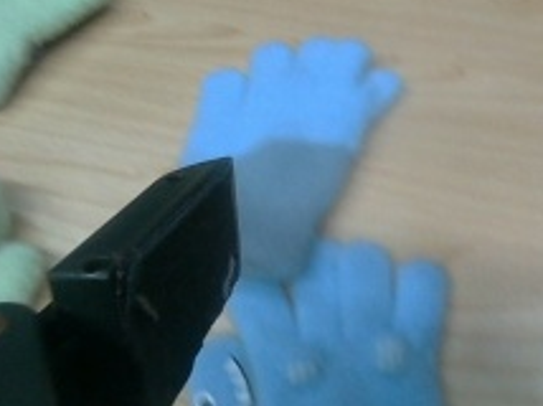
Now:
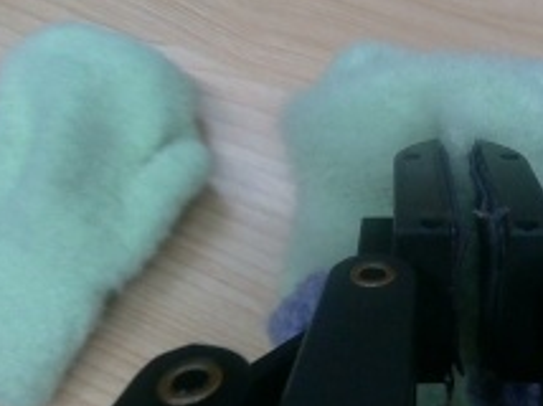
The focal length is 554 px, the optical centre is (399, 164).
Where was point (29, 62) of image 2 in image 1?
out of view
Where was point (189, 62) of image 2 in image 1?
out of view
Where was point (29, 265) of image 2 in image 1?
out of view
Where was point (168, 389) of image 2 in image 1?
on the gripper
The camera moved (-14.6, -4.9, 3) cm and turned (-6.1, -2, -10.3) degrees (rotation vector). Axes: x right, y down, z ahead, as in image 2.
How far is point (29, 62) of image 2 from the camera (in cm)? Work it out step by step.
Match in image 1: out of view, so can't triangulate
Depth ≈ 17.7 cm
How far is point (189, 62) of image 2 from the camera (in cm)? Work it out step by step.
Match in image 1: out of view, so can't triangulate
Depth ≈ 21.5 cm
